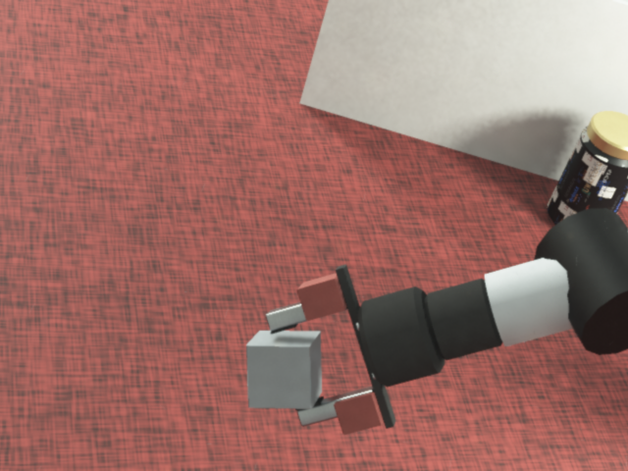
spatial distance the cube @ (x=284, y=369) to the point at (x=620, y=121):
56 cm
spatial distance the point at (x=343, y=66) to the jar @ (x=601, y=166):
28 cm
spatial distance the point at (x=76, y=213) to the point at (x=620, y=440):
52 cm
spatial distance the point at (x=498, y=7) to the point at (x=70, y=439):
59 cm
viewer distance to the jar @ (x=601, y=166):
120 cm
